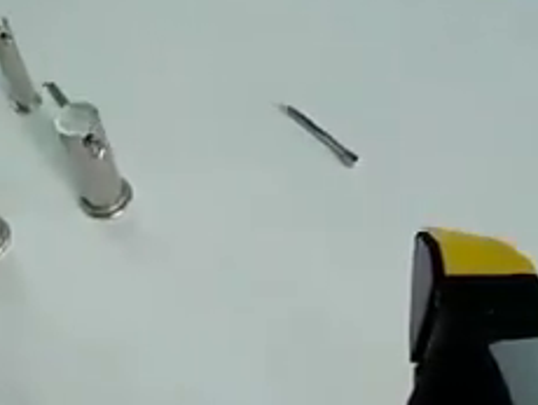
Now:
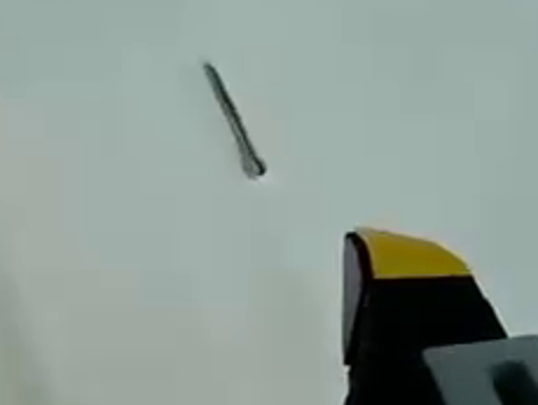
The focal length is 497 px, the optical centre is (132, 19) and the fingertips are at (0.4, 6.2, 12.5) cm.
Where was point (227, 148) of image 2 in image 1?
[324, 154]
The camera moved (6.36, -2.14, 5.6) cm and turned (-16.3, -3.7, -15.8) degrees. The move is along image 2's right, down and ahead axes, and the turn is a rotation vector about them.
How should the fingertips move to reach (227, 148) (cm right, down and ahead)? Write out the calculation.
Match in image 1: (324, 154)
Lens distortion: too large to triangulate
Depth by eye ≈ 18.6 cm
Right of the camera ≈ 3.7 cm
Down from the camera ≈ 5.0 cm
From the fingertips = (right, down, depth) - fingertips = (3.7, 5.0, 18.6) - (0.4, 6.2, 12.5) = (3.3, -1.2, 6.1) cm
If I closed now, would that point be between the fingertips? no
